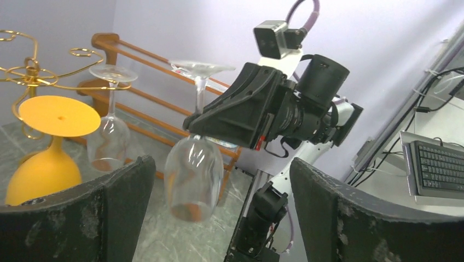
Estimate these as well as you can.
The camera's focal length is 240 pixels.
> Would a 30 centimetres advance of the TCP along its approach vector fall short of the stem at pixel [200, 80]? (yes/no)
no
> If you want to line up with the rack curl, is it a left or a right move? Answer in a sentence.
The rack curl is positioned to the gripper's left.
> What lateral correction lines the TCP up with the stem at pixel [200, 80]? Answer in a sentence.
Lining my fingers up with the stem at pixel [200, 80] takes a sideways move of 2.7 centimetres to the left.
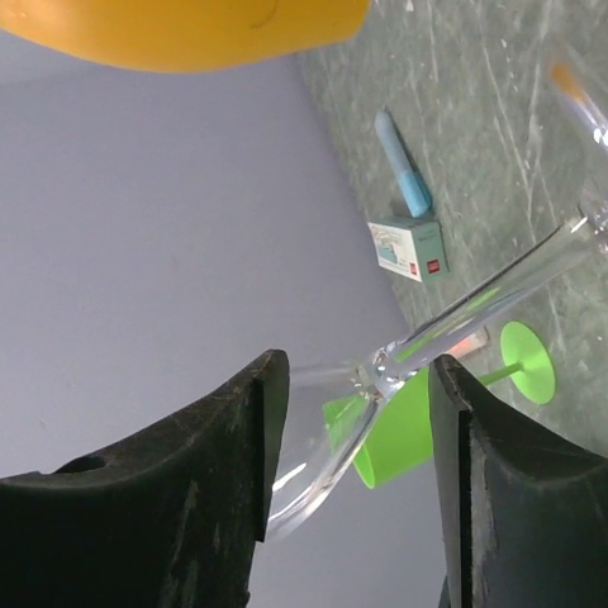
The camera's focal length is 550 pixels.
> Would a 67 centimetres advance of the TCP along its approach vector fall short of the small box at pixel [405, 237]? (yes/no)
no
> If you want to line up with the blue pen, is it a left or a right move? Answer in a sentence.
The blue pen is positioned to the gripper's right.
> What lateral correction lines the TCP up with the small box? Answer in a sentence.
Lining my fingers up with the small box takes a sideways move of 2.9 centimetres to the right.
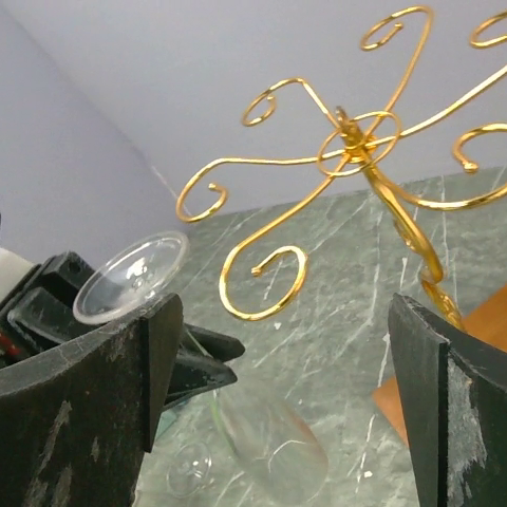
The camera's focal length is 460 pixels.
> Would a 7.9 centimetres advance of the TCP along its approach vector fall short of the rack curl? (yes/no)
yes
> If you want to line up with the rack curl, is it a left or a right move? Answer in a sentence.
The rack curl is positioned to the gripper's right.
